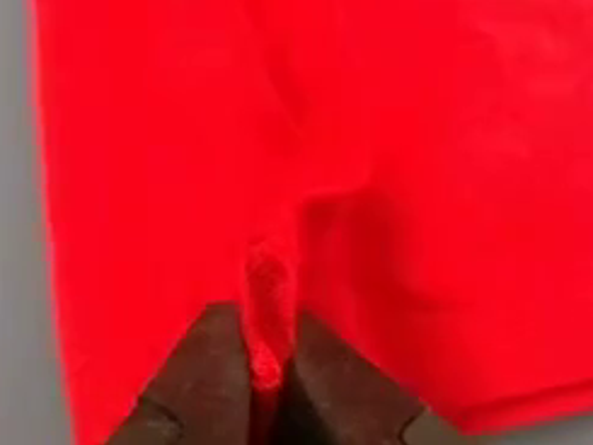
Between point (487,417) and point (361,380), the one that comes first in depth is point (361,380).
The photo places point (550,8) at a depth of one hundred forty-eight millimetres.
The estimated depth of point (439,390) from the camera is one hundred twenty-nine millimetres.
